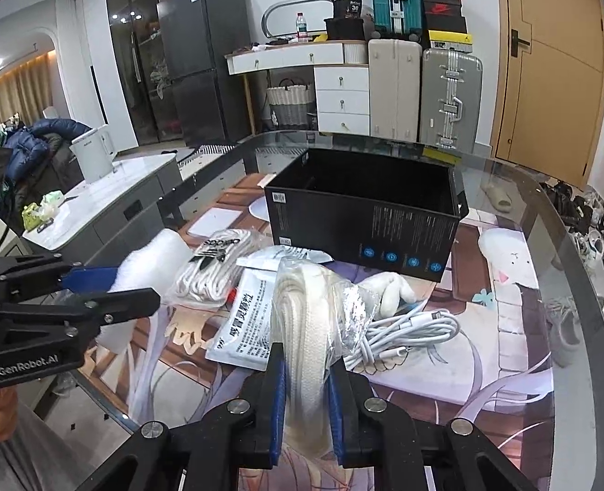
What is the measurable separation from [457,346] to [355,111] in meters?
1.698

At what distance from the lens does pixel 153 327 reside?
229 mm

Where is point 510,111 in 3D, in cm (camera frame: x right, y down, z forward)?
(146.4, -102.2, 145.8)

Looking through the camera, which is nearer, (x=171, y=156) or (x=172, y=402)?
(x=172, y=402)

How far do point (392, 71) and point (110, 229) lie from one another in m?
1.559

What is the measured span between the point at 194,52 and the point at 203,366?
2.241 meters

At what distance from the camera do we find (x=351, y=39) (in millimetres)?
1335

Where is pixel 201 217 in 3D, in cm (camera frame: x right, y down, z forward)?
(-13.8, -4.2, 37.5)

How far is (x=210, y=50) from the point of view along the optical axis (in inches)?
63.34

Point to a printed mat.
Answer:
(499, 369)

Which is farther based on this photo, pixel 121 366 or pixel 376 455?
pixel 121 366

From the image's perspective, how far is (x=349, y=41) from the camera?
1.342 metres

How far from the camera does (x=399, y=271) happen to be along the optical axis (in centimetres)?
25.6

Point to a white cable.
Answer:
(411, 332)

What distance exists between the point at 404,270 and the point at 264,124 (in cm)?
219.8

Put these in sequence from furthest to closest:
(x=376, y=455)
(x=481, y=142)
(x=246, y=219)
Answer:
1. (x=481, y=142)
2. (x=246, y=219)
3. (x=376, y=455)

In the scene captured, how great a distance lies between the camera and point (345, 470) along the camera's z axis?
129 millimetres

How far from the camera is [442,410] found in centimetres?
15.1

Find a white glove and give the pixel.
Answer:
(388, 286)

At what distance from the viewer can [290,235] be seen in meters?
0.283
